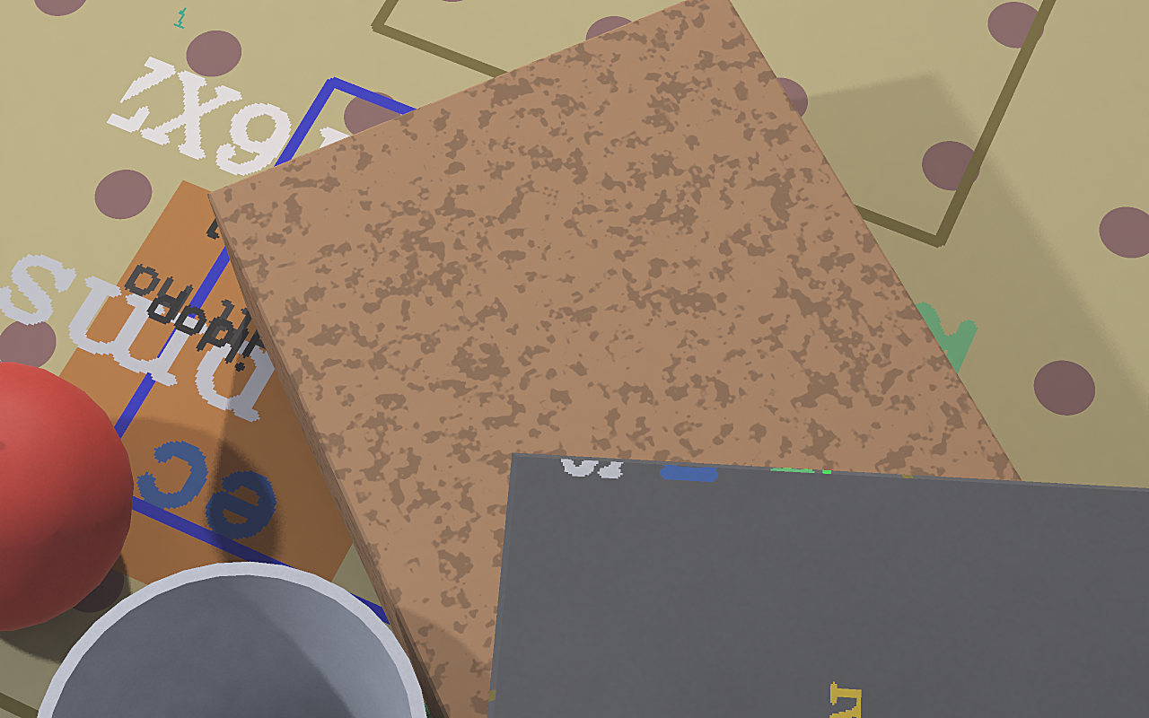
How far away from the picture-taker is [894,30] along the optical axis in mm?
619

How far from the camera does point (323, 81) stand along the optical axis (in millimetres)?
617

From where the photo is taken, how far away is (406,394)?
1.661ft

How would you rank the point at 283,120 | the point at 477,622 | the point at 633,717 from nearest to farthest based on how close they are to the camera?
the point at 633,717
the point at 477,622
the point at 283,120

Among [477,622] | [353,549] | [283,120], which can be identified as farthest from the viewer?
[283,120]

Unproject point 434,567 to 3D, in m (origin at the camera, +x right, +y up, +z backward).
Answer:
(-0.031, -0.046, -0.487)

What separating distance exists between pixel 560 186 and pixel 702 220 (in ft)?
0.12

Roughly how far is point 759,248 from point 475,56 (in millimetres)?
136

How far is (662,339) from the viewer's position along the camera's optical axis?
51.1 cm

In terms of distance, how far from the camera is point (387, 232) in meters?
0.53

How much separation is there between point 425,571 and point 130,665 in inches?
2.63

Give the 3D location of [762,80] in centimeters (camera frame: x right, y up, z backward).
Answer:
(4.6, 6.8, -54.1)

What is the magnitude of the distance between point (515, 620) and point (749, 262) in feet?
0.91

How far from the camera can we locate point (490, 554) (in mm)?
488

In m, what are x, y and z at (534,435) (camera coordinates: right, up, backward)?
(-0.009, -0.017, -0.501)

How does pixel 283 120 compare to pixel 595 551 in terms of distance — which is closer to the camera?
pixel 595 551

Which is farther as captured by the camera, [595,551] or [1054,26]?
[1054,26]

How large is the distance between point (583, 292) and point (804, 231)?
0.06m

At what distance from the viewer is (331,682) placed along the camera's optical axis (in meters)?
0.50

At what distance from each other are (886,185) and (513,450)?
0.15m

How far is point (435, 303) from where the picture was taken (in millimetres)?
516

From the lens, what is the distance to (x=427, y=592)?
485 millimetres
